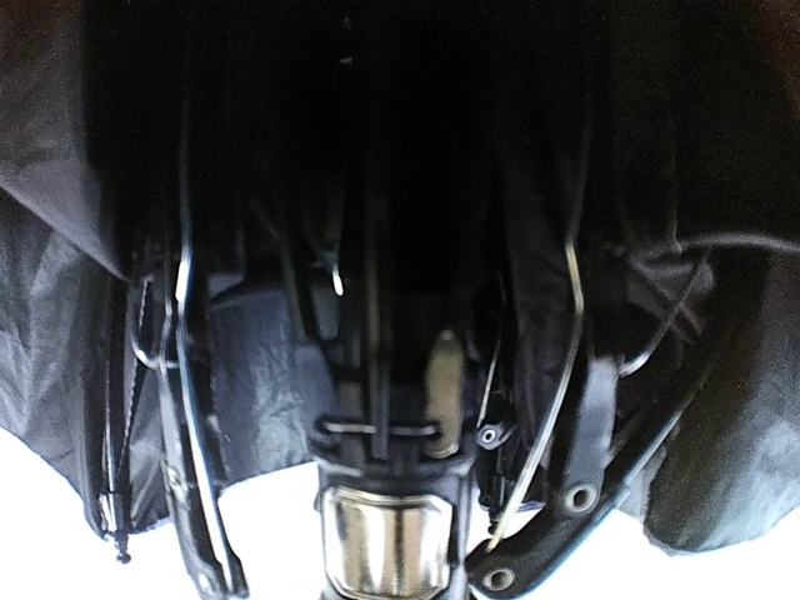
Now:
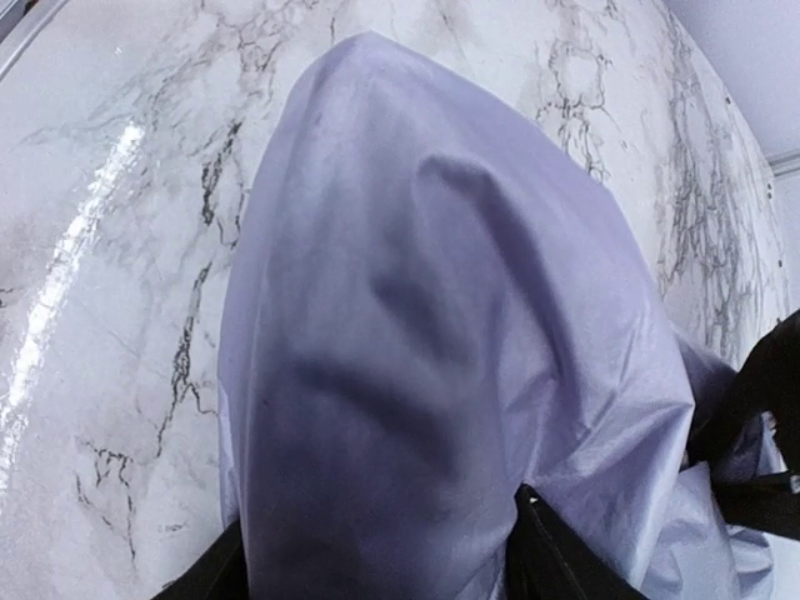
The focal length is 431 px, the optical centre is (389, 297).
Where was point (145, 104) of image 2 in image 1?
out of view
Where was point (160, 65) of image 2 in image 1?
out of view
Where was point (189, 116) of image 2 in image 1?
out of view
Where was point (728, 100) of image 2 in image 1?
out of view
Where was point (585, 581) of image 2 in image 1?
on the gripper
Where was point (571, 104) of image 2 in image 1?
out of view
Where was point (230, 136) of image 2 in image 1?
out of view
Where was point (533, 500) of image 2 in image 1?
on the gripper
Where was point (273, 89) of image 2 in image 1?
out of view
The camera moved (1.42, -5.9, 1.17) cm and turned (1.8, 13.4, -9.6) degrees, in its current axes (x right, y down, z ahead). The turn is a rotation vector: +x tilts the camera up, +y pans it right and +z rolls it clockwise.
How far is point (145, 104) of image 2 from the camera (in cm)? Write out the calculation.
In image 1: out of view, so can't triangulate
Depth by eye ≈ 9.3 cm
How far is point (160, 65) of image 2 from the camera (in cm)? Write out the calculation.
In image 1: out of view, so can't triangulate
Depth by eye ≈ 9.5 cm
